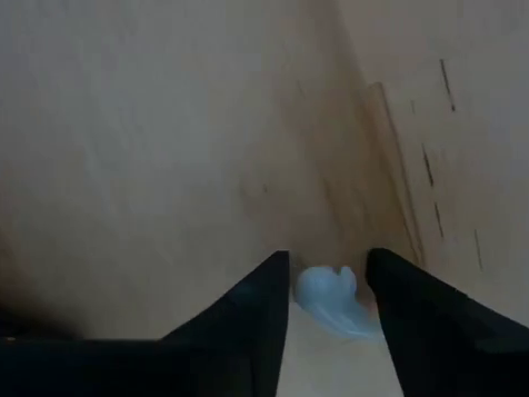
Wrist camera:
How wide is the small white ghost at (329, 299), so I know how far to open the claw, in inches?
Something like 0.6 inches.
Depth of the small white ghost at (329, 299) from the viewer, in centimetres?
The camera is 9.3 centimetres from the small white ghost at (329, 299).
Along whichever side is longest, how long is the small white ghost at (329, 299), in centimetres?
2.6 centimetres.
